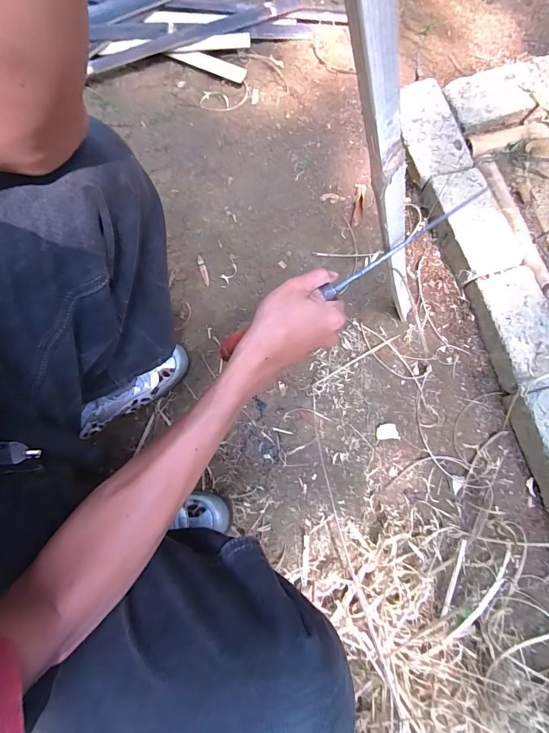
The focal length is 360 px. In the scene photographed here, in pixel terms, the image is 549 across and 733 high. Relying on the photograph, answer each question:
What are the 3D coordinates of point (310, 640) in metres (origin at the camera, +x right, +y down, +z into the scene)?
(0.025, 0.171, 0.254)

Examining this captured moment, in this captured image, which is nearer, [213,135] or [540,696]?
[540,696]

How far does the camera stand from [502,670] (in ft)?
1.881

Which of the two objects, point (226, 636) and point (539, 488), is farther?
point (539, 488)

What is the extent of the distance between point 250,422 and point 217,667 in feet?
1.350

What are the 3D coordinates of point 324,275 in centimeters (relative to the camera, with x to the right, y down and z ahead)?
(5.3, -9.6, 35.5)

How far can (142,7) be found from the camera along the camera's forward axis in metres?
0.730

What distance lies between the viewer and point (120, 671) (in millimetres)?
278

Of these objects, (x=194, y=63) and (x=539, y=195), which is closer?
(x=539, y=195)

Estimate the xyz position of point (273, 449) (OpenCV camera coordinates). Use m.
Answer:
(0.004, 0.135, 0.648)

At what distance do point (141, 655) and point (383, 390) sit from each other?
0.505m

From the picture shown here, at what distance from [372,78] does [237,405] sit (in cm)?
25.6

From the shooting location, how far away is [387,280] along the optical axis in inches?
26.55

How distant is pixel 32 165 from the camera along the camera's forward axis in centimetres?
21.4

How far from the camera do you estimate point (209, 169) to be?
2.343ft

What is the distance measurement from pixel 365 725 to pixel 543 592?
337 millimetres

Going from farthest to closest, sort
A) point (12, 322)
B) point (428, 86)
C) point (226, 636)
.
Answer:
point (428, 86), point (12, 322), point (226, 636)

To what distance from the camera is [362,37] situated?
15.6 centimetres

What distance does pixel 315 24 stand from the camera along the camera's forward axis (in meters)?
0.734

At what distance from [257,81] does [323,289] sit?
66.9 centimetres

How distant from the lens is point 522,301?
593mm

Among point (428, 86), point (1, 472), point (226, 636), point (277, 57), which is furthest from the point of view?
point (277, 57)

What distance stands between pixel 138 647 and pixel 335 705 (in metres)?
0.136
